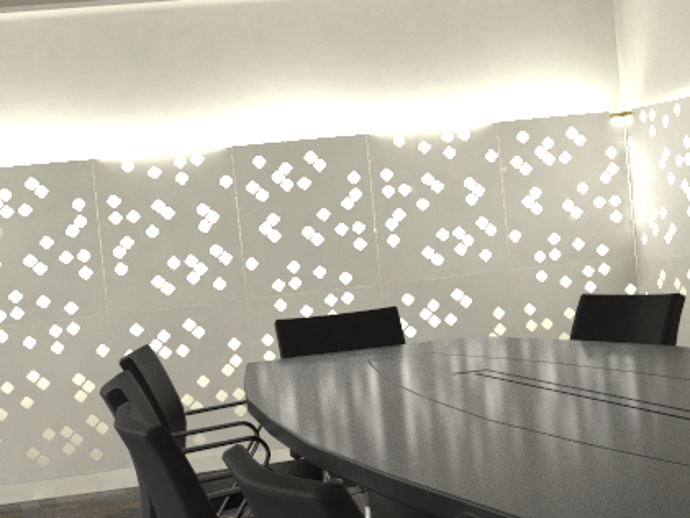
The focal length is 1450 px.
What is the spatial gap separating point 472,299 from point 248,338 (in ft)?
3.32

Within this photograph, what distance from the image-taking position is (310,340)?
15.4ft

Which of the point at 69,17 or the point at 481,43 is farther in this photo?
the point at 481,43

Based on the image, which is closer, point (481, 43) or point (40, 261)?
point (40, 261)

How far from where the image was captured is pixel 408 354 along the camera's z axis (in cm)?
415

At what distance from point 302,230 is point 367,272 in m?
0.34

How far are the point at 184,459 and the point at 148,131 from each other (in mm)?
3978

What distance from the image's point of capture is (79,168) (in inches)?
235

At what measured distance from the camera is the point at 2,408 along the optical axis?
19.3 feet

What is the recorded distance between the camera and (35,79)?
6.05m

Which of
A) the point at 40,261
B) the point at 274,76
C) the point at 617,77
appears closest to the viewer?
the point at 40,261

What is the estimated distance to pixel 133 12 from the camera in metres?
6.16

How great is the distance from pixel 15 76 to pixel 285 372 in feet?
8.65

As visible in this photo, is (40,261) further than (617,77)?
No

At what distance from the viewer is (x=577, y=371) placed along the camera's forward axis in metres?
3.41

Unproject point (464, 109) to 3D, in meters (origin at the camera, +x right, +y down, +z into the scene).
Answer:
(0.53, -0.67, 6.58)

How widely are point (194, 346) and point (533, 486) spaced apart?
4.09m

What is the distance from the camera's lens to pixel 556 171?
6.54 metres

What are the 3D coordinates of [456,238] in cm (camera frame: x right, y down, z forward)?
(48, -9, 641)

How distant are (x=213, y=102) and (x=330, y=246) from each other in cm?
80

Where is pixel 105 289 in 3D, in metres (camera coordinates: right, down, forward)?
(-1.00, 0.13, 5.99)

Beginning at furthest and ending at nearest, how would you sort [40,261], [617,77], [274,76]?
[617,77] → [274,76] → [40,261]

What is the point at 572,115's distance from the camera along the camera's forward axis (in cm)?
654
